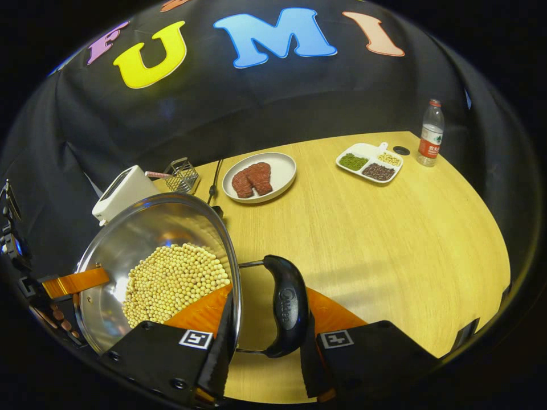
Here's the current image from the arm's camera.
Does the spot at pixel (232, 226) lie farther from the camera than the spot at pixel (280, 253)?
yes
Which one is more in the foreground, the spot at pixel (207, 111) or the spot at pixel (331, 134)? Use a full sentence.
Comparing the spot at pixel (207, 111) with the spot at pixel (331, 134), the nearer to the camera is the spot at pixel (207, 111).
Estimate depth: the spot at pixel (390, 196). Use a full sentence.
Seen from the camera, the spot at pixel (390, 196) lies at a depth of 348 mm.
Report the depth value at the spot at pixel (345, 176). Use a full sentence.
In camera coordinates, the spot at pixel (345, 176) has a depth of 432 mm.
Give me the depth of the spot at pixel (346, 134). Use a full sentence.
In camera coordinates, the spot at pixel (346, 134) has a depth of 604 mm.
Can you measure the spot at pixel (346, 134) to the spot at pixel (207, 111)? Use a full sentence.
The real-world distance between the spot at pixel (346, 134) and the spot at pixel (207, 111) is approximately 512 mm.
How distant is the spot at pixel (345, 176) from the spot at pixel (232, 226)? Use a full sentence.
The actual distance between the spot at pixel (232, 226) and the spot at pixel (345, 176) is close to 308 mm.
